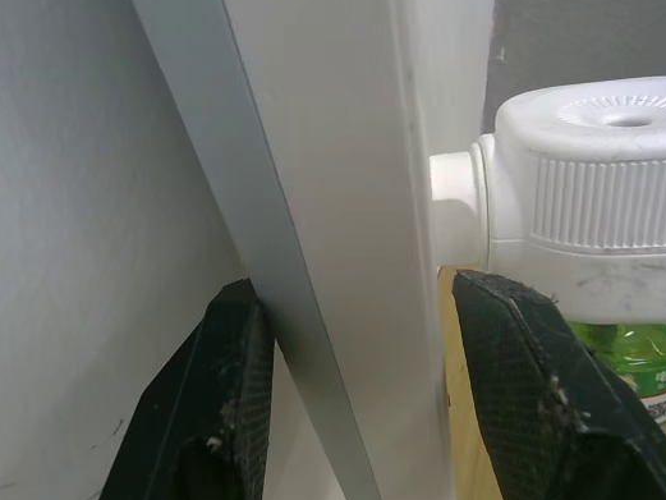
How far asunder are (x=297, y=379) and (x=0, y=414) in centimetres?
4.7

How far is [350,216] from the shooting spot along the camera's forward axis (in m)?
0.071

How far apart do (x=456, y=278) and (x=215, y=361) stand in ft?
0.151

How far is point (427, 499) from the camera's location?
0.356ft

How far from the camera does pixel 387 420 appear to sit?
95 millimetres

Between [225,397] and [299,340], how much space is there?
23mm

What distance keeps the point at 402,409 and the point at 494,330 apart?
0.026 meters

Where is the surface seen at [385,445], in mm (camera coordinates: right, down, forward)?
(10, 39, 100)

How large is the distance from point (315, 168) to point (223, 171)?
0.013 meters

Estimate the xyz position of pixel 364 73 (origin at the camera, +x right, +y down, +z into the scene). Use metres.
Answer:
(0.004, -0.021, 0.061)

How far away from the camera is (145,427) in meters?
0.060

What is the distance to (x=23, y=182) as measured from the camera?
0.228 ft

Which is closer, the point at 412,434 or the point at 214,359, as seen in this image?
the point at 214,359

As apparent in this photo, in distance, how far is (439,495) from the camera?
4.23 inches

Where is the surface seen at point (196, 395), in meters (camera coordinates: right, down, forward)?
(-0.018, 0.019, 0.064)

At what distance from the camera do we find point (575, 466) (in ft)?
0.192

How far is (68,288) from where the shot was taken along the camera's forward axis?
0.257 ft

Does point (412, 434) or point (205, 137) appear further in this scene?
point (412, 434)

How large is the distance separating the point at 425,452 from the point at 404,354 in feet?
0.088

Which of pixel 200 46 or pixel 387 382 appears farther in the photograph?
pixel 387 382

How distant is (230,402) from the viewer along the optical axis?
0.207ft
